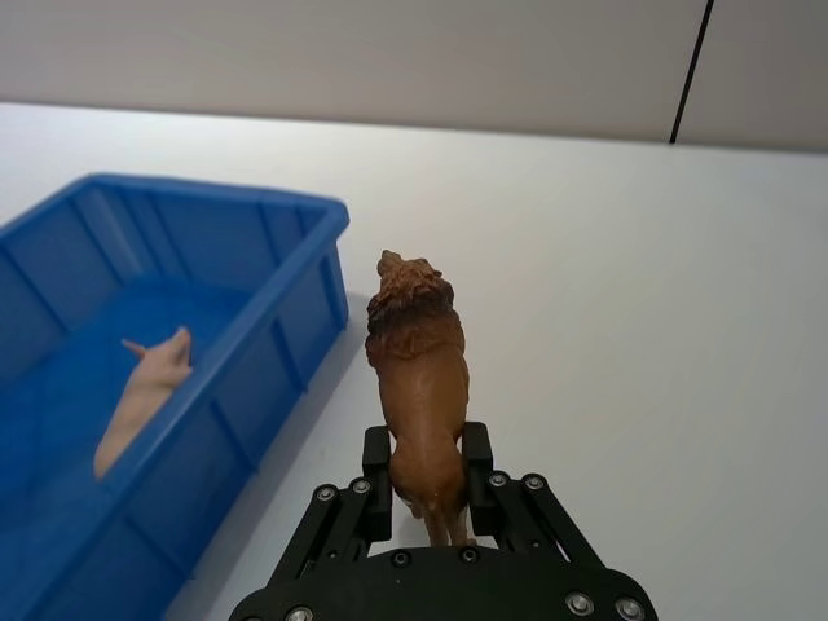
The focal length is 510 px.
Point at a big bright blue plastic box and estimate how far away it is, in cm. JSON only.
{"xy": [206, 193], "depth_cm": 27.9}
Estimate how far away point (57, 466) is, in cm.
23.8
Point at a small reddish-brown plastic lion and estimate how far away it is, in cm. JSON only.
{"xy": [417, 374], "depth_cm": 16.1}
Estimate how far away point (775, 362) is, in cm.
25.5
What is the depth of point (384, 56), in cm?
45.9
